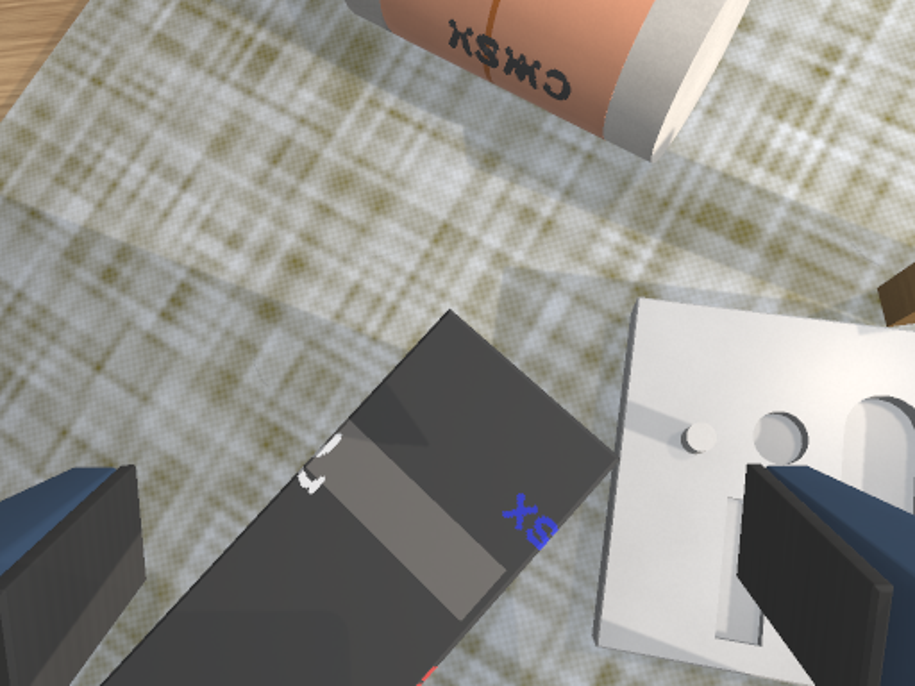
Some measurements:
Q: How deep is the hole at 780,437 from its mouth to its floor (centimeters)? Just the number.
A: 0.5
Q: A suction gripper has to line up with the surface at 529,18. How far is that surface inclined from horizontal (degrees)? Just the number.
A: 48
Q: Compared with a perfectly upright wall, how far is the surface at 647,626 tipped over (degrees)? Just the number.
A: 90
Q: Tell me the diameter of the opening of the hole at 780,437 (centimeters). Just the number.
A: 1.4
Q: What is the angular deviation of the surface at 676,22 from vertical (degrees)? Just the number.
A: 67
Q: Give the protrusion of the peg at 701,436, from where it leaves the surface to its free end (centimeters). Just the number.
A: 0.9
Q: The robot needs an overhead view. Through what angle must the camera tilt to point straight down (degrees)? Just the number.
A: 14
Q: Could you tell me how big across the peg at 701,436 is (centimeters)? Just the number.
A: 0.7
